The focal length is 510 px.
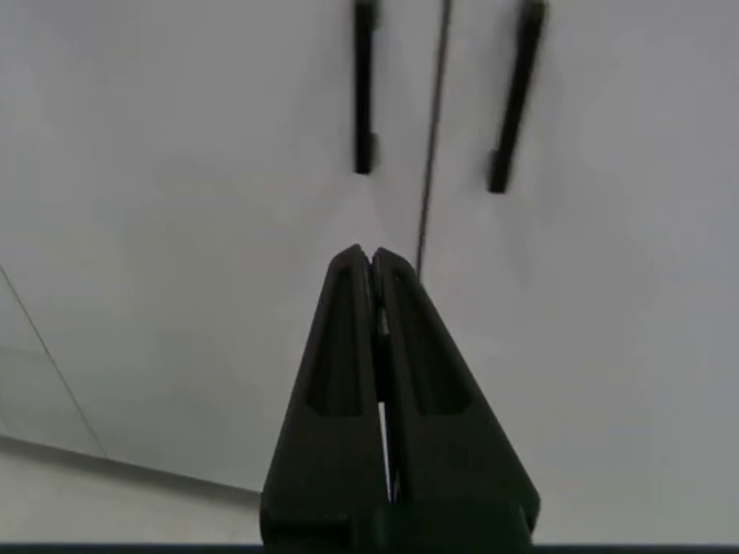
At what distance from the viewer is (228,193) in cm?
33.9

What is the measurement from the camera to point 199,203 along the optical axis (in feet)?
1.144

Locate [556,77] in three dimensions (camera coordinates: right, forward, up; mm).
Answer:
(93, 257, 100)

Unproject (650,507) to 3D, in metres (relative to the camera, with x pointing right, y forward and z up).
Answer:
(0.258, 0.477, -0.213)

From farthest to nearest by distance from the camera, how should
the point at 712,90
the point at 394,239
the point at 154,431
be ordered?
1. the point at 154,431
2. the point at 394,239
3. the point at 712,90

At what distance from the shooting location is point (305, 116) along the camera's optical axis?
0.971ft

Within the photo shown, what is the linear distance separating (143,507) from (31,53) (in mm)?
609

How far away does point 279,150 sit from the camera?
313mm

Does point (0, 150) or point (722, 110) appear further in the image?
point (0, 150)

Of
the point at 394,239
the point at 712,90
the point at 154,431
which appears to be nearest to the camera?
the point at 712,90

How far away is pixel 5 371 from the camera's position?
54.4cm

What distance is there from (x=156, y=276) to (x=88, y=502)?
1.566 ft

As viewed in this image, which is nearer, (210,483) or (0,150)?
(0,150)

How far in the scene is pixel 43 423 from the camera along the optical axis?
2.002 feet

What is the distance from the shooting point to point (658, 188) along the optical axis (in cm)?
28.6

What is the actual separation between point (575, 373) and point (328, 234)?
0.211 m

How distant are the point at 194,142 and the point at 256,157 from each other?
1.64 inches

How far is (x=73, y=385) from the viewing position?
536mm

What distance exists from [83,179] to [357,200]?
0.202 m

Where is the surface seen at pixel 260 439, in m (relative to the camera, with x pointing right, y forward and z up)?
(-0.121, 0.546, -0.180)

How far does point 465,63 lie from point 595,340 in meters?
0.215

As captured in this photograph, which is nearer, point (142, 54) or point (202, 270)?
point (142, 54)

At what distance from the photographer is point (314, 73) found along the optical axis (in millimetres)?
278
